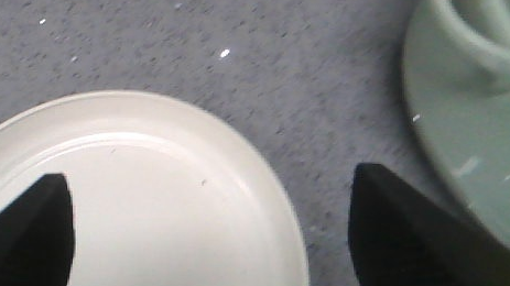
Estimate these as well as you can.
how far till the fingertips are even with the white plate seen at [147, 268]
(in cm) Around 12.6 cm forward.
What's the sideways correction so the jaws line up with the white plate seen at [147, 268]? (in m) That's 0.030 m to the left.
